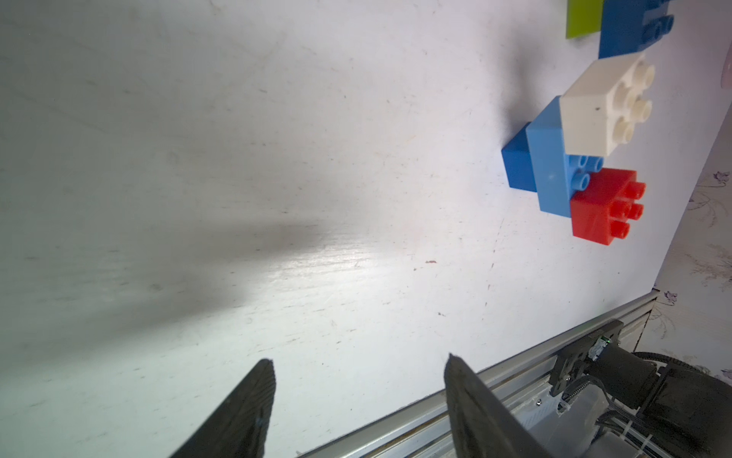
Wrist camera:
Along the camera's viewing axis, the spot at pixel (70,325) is 9.0 cm out.
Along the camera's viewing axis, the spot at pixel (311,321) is 13.8 cm out.
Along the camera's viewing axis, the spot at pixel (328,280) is 13.5 cm out.
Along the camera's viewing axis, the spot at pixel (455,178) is 15.7 cm out.
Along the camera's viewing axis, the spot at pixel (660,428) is 30.2 cm out.
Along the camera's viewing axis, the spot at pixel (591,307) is 35.5 cm out.
